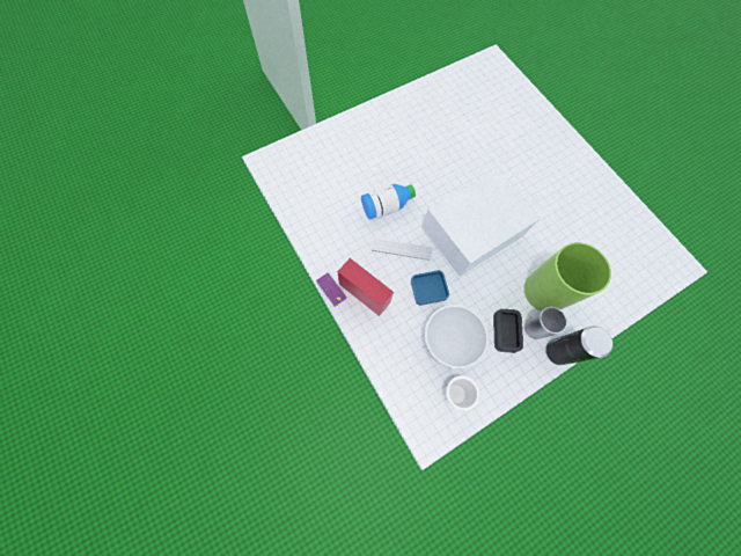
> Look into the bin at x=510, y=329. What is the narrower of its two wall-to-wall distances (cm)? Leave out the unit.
3.5
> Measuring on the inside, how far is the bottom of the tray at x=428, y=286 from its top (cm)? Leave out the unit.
1.4
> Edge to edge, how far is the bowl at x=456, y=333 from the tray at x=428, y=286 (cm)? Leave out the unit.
3.0
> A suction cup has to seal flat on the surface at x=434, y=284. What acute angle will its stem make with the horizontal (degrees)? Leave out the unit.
90
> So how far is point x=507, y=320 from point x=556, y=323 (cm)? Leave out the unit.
8.8
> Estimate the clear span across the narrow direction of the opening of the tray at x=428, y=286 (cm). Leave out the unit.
5.5
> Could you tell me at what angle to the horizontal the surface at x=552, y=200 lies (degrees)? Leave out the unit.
0
